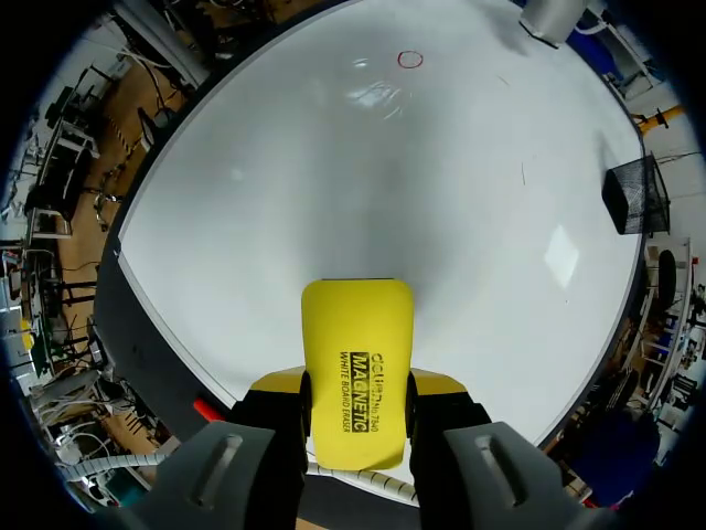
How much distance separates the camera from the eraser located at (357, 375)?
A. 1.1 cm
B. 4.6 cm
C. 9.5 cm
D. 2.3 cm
C
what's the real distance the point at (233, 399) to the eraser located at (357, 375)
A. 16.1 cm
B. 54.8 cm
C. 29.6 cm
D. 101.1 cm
A
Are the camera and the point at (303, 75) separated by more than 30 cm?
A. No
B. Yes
A
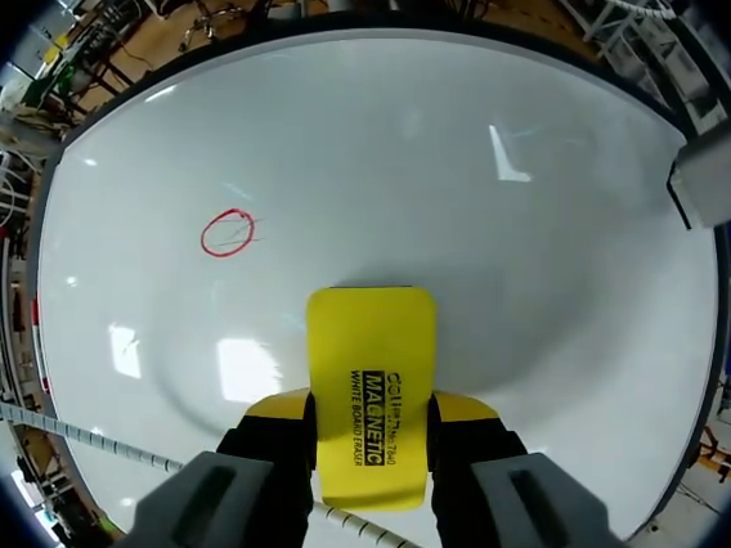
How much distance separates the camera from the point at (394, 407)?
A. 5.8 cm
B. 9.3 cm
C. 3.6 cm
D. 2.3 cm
B
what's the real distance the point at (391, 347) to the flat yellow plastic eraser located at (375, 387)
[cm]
1.6 cm
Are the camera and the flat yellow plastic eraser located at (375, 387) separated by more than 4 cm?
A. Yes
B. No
A
